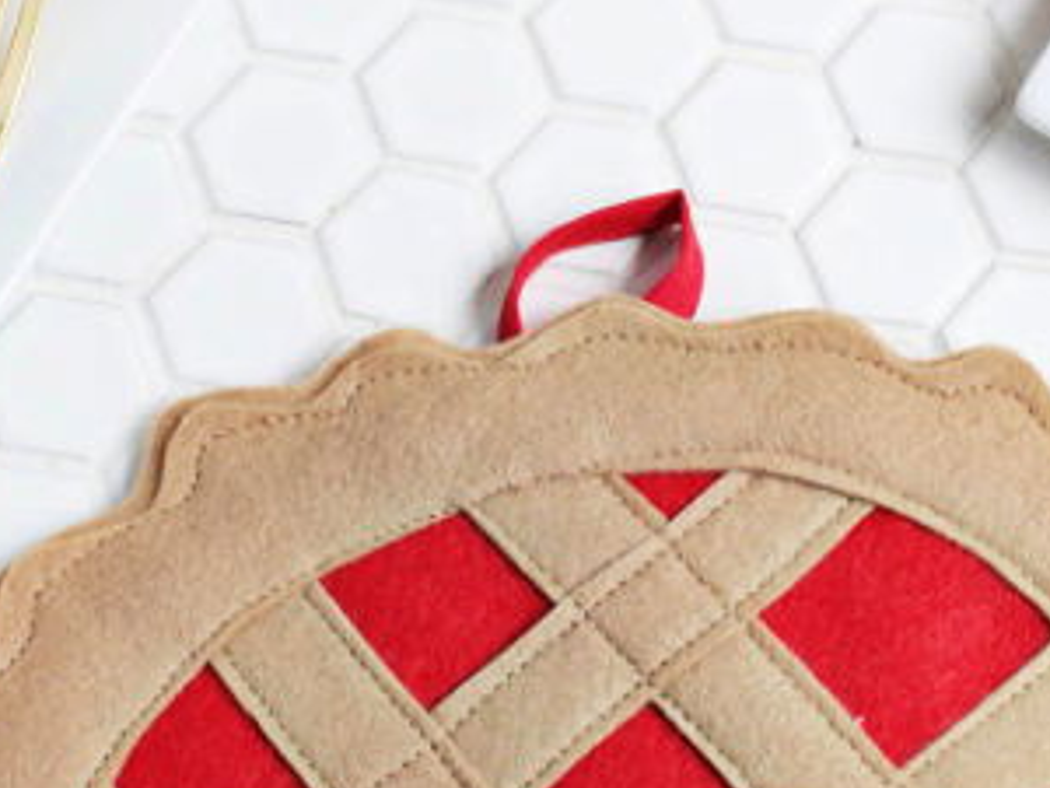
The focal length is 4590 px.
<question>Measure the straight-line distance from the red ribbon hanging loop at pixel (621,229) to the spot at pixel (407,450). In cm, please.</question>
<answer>4.9</answer>
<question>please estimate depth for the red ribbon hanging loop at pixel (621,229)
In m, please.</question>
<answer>0.696</answer>
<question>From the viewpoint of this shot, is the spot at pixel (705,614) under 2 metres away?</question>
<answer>Yep</answer>
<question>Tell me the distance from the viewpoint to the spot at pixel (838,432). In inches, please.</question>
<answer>26.8</answer>
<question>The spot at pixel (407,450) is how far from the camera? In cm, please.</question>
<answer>68.2</answer>
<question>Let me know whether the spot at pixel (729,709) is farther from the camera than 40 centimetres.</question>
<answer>Yep</answer>
